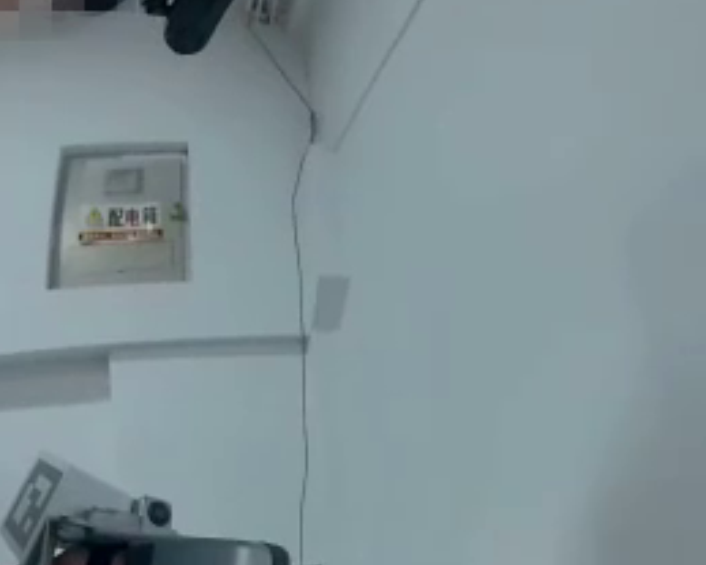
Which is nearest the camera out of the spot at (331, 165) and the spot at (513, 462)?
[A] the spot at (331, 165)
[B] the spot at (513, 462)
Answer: [B]
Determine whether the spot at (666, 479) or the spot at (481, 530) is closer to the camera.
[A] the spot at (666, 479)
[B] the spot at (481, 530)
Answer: [A]
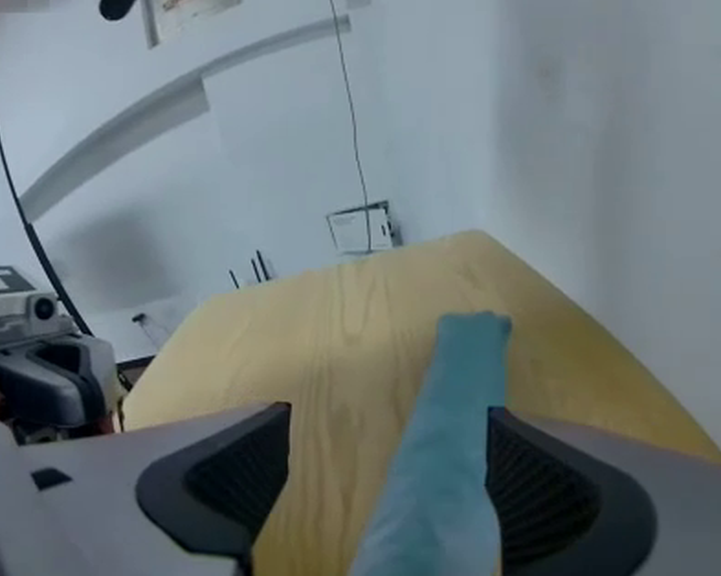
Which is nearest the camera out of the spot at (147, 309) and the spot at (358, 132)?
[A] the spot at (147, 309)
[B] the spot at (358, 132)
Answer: [B]
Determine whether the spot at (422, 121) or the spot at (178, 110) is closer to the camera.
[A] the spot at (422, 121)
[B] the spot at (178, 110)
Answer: [A]
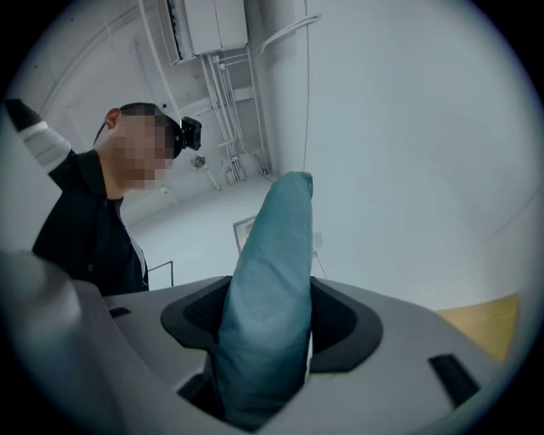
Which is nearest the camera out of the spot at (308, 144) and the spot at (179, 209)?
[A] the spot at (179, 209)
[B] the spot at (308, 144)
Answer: [B]
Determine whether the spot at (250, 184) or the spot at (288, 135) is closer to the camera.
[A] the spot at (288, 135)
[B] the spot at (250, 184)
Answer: [A]
